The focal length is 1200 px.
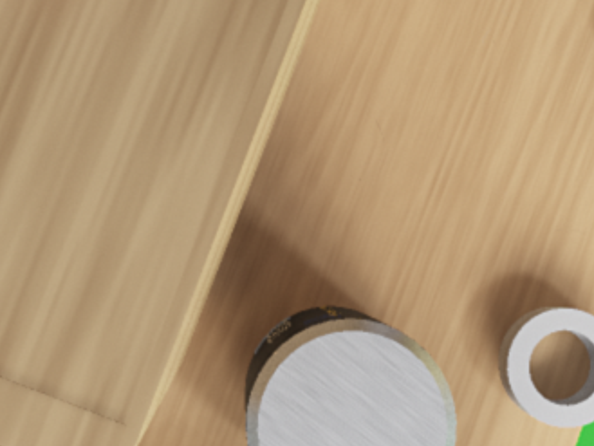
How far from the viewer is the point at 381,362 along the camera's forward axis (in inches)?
16.70

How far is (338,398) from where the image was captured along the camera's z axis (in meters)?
0.423

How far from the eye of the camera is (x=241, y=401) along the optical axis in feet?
1.742

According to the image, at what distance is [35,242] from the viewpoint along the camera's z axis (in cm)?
27.9

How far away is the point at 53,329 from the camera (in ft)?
0.914

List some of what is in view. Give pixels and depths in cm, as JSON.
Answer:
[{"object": "can", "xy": [347, 419], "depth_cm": 42.3}]

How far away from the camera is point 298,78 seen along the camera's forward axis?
536 mm

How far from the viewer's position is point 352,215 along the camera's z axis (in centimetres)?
53.5

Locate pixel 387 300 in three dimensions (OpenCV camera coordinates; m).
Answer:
(0.040, 0.034, 0.535)

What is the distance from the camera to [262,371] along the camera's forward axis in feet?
1.396
